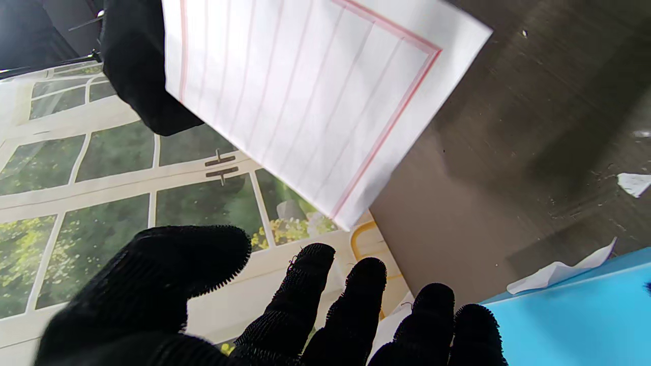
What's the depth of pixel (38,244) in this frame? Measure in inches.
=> It's about 19.8 in away.
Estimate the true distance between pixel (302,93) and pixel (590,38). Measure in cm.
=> Around 15.0 cm.
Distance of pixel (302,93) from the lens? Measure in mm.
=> Somewhere near 180 mm.
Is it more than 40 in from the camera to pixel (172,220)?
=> no
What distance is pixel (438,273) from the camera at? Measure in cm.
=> About 36.6 cm.
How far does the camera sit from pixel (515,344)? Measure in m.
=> Around 0.167 m.
